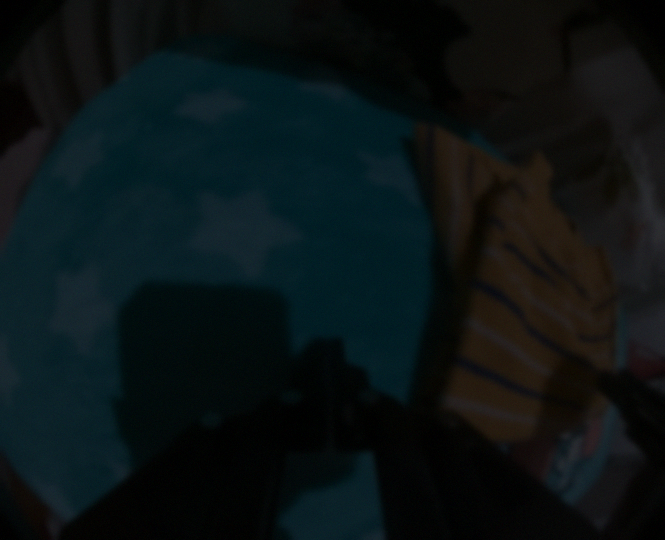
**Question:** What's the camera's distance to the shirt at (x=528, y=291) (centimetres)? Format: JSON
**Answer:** {"estimate_cm": 13.7}

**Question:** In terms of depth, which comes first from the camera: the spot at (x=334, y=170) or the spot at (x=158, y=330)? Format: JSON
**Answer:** {"estimate": "spot at (x=158, y=330)"}

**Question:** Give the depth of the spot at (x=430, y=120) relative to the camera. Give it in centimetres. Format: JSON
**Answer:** {"estimate_cm": 21.0}

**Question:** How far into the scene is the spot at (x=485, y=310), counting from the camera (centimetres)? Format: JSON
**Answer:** {"estimate_cm": 11.9}

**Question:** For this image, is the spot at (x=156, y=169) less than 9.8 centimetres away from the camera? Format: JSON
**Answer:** {"estimate": false}

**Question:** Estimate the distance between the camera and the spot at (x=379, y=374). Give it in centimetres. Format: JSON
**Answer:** {"estimate_cm": 13.1}

